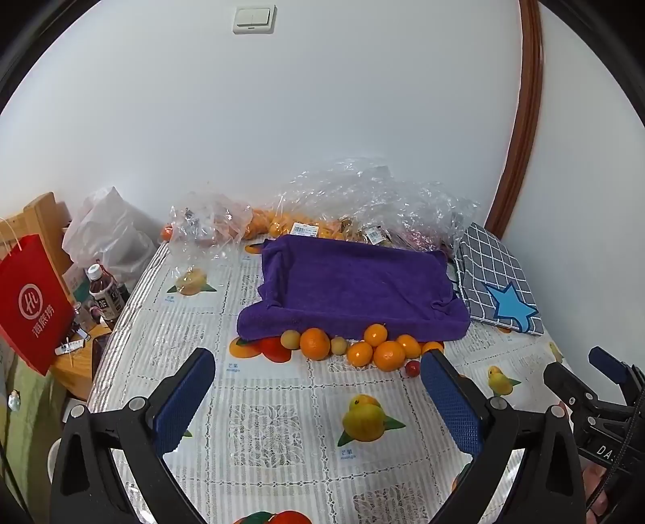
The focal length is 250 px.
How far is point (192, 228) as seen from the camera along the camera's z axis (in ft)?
1.368

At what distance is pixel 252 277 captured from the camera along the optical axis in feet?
1.412

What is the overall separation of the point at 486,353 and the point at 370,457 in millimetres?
280

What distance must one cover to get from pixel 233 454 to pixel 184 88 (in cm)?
68.7

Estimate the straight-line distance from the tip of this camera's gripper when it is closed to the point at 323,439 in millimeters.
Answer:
174

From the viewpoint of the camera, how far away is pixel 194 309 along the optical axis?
35.2 centimetres

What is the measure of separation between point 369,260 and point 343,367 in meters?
0.257

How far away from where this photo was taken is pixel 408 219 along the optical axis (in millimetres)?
558

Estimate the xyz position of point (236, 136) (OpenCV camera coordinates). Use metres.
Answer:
(-0.192, -0.333, 0.486)

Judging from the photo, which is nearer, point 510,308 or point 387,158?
point 510,308

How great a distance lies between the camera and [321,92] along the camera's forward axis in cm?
44.8

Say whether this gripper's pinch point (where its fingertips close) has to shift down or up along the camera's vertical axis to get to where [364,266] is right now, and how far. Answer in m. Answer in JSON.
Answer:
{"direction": "up", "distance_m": 0.061}

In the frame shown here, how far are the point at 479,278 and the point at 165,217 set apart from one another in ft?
2.672

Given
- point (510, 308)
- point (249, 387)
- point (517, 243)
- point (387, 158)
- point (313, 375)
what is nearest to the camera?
point (249, 387)

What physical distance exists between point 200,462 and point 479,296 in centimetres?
55.0

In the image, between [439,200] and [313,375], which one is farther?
[439,200]

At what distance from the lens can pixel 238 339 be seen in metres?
0.324

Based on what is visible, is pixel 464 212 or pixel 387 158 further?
pixel 387 158

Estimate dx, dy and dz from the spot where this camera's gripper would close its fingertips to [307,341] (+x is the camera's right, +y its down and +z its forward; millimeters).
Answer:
(-14, 43, 176)

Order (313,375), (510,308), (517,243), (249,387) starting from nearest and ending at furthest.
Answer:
1. (249,387)
2. (313,375)
3. (510,308)
4. (517,243)

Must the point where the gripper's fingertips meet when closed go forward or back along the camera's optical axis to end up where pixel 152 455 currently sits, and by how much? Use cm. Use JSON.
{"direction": "back", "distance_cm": 8.8}

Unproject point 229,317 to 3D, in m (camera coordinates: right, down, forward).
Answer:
(-0.132, 0.057, 0.351)

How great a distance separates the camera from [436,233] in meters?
0.531

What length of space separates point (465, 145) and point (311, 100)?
1.467 ft

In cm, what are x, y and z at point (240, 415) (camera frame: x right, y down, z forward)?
(-8.8, 15.4, 24.1)

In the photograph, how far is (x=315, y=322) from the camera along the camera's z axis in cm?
33.7

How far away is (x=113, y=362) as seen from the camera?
0.246 meters
